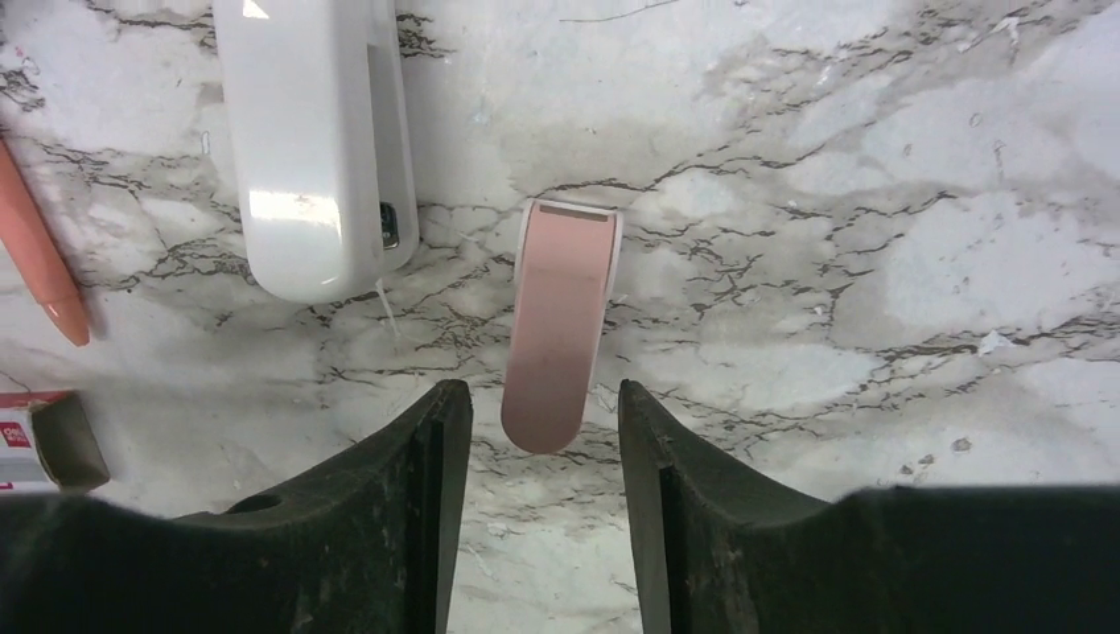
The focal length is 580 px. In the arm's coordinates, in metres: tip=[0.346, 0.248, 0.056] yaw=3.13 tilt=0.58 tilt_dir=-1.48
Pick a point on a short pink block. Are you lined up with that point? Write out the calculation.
Short pink block: at (558, 325)
Going straight down, the gripper lands at: (543, 391)
Error right in the image ≈ 0.004 m
Error up in the image ≈ 0.017 m
Image right, in the arm's axes = (cos(yaw), sin(yaw)) = (cos(3.13), sin(3.13)) = (-1.000, 0.012)
Image up, in the arm's axes = (-sin(yaw), cos(yaw)) = (-0.012, -1.000)
Move = error right · image right + error up · image up = 0.004 · (-1.000, 0.012) + 0.017 · (-0.012, -1.000) = (-0.004, -0.017) m
New position = tip + move = (0.346, 0.248) + (-0.004, -0.017) = (0.342, 0.231) m
Distance to move = √((-0.004)² + (-0.017)²) = 0.017 m
Lined up (within 0.02 m)? 0.017 < 0.02, so yes
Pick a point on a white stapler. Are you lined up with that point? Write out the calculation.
White stapler: at (316, 144)
Going straight down, the gripper lands at: (543, 391)
Error right in the image ≈ -0.048 m
Error up in the image ≈ 0.062 m
Image right, in the arm's axes = (cos(yaw), sin(yaw)) = (cos(3.13), sin(3.13)) = (-1.000, 0.012)
Image up, in the arm's axes = (-sin(yaw), cos(yaw)) = (-0.012, -1.000)
Move = error right · image right + error up · image up = -0.048 · (-1.000, 0.012) + 0.062 · (-0.012, -1.000) = (0.047, -0.063) m
New position = tip + move = (0.346, 0.248) + (0.047, -0.063) = (0.393, 0.185) m
Distance to move = √(0.047² + (-0.063)²) = 0.079 m
Lined up (within 0.02 m)? 0.079 ≥ 0.02, so no
